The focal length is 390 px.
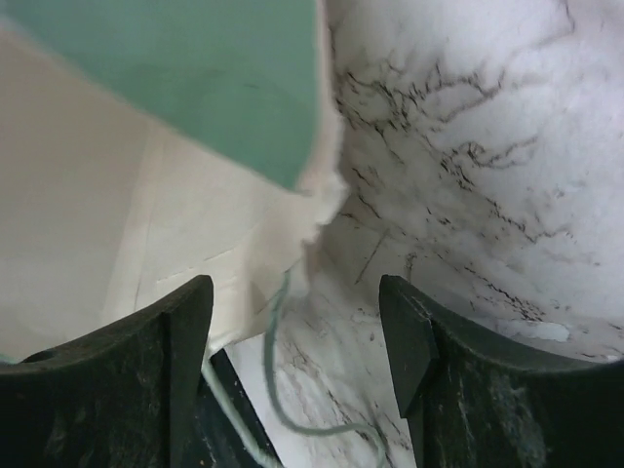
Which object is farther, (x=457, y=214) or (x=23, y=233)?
(x=23, y=233)

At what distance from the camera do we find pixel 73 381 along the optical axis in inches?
2.37

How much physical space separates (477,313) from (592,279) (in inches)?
1.59

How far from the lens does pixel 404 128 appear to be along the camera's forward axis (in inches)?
6.82

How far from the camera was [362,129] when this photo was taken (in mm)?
190

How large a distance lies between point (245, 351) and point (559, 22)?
0.234m

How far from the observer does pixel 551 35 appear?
0.132 metres

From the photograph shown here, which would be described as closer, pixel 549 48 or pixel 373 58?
pixel 549 48

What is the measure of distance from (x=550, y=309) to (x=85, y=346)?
5.49 inches

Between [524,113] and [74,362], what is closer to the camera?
[74,362]

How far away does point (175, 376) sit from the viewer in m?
0.104

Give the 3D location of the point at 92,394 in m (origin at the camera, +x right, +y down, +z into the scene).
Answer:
(-0.038, 0.027, 0.065)

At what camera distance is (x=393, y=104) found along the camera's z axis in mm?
177

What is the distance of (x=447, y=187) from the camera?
158mm

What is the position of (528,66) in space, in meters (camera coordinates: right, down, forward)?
(0.077, -0.061, 0.137)

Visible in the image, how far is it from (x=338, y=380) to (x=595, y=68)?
0.550 feet

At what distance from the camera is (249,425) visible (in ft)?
0.817
